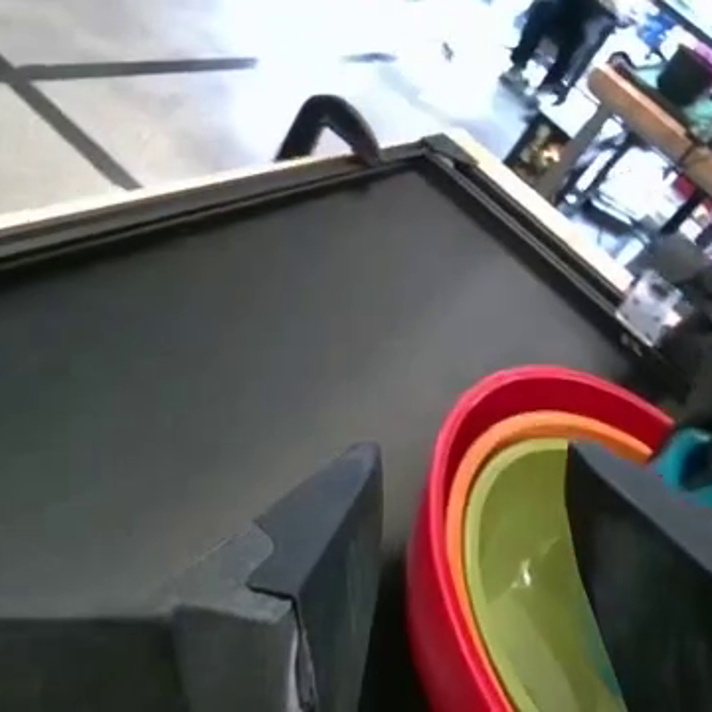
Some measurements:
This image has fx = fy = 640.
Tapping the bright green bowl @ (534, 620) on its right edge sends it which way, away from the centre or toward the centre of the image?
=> toward the centre
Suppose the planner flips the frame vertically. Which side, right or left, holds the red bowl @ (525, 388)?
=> right
